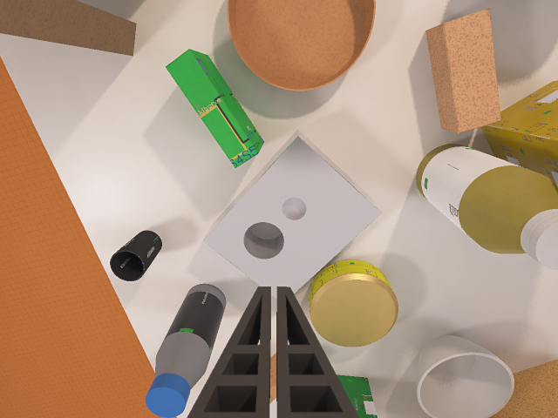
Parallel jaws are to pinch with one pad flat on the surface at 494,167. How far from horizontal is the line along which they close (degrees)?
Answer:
0
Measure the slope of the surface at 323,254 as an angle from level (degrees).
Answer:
0
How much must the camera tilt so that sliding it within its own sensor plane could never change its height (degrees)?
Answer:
20
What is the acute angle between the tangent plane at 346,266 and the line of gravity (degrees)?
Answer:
0
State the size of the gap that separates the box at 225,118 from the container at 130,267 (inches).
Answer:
5
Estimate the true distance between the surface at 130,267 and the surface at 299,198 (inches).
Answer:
7
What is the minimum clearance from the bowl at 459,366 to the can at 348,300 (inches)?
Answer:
2
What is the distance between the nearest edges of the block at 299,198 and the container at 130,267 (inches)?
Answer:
2
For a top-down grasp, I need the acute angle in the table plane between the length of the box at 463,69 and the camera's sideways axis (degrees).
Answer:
72
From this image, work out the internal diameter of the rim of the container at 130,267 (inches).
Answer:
1
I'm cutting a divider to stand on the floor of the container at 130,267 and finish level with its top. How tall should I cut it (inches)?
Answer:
2
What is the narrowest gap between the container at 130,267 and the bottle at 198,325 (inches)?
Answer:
2
